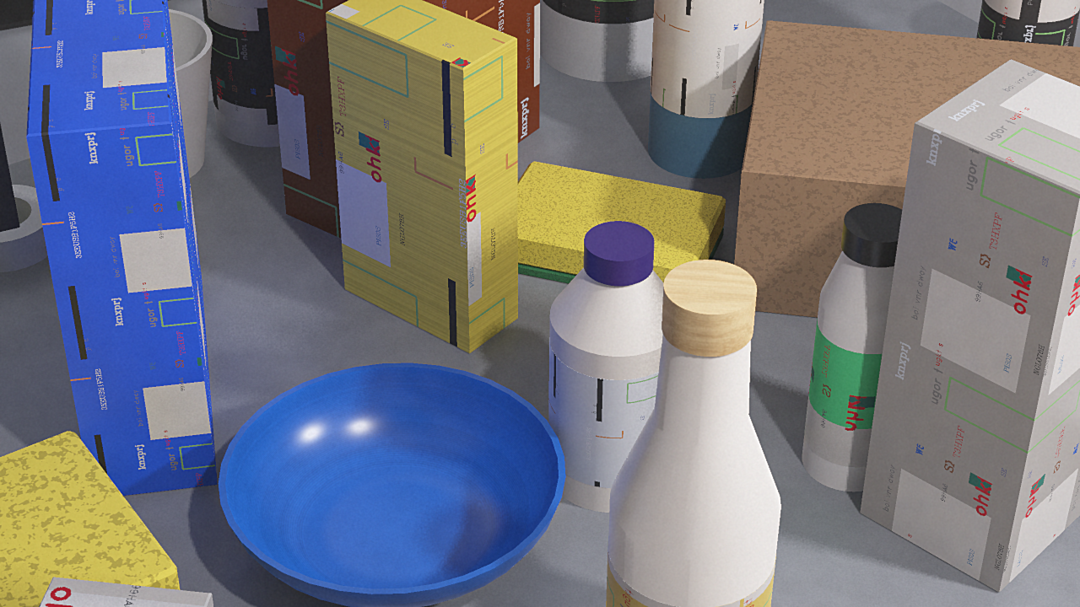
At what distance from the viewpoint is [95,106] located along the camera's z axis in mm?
782

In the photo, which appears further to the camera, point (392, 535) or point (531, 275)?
point (531, 275)

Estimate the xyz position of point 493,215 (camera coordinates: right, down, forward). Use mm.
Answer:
(-23, -43, 936)

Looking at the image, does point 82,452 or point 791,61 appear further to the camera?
point 791,61

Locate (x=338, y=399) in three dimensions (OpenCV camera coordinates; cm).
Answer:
(-9.3, 4.4, 89.7)

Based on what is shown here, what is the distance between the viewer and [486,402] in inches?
35.13

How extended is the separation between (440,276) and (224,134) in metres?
0.24

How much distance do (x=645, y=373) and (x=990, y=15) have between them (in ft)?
1.20

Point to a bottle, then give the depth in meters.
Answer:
(850,348), 0.841 meters

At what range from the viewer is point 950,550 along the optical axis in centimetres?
84.5

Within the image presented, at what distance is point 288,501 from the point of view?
0.87 m

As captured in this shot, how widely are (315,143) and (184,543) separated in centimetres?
25.4

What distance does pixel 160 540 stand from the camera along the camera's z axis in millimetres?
860

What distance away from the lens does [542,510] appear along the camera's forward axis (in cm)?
84.3

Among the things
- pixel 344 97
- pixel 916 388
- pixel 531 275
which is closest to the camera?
pixel 916 388

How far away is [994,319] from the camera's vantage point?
76.9 centimetres

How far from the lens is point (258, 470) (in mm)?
865

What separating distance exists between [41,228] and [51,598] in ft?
1.11
